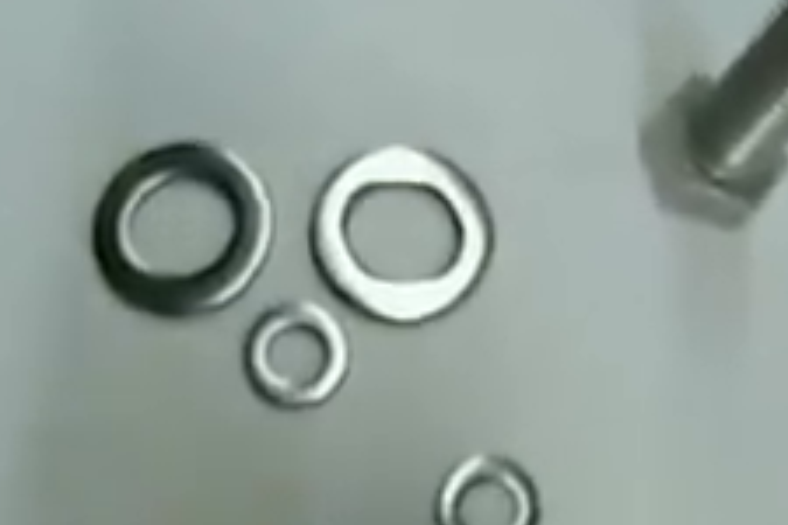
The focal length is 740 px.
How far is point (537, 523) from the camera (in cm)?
12.5
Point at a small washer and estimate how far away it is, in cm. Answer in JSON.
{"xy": [295, 316], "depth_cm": 13.7}
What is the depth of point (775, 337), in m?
0.14
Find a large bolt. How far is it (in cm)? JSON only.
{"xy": [716, 148], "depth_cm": 12.8}
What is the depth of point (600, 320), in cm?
13.7
